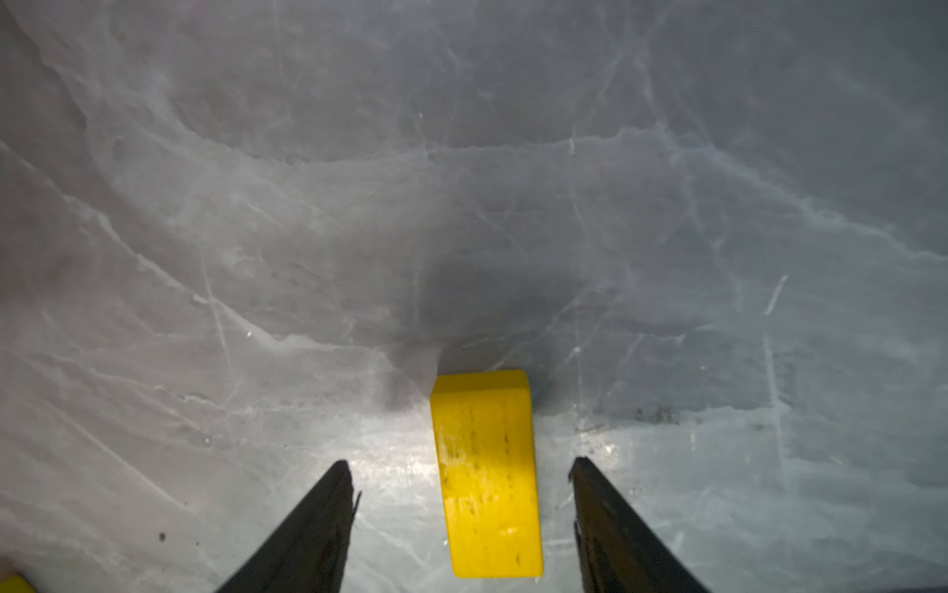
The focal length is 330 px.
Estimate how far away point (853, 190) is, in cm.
8.9
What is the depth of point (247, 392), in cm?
11.6
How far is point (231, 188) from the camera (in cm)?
10.3
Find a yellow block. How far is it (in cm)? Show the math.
Position in the image: (482, 414)
Edge pixels: (441, 480), (535, 472)
Size in the image = √((535 − 441)² + (480 − 472)²) = 94 px
True size ≈ 2.8 cm
Distance = focal length × true size ÷ size in the image = 330 × 2.8 ÷ 94 = 9.8 cm
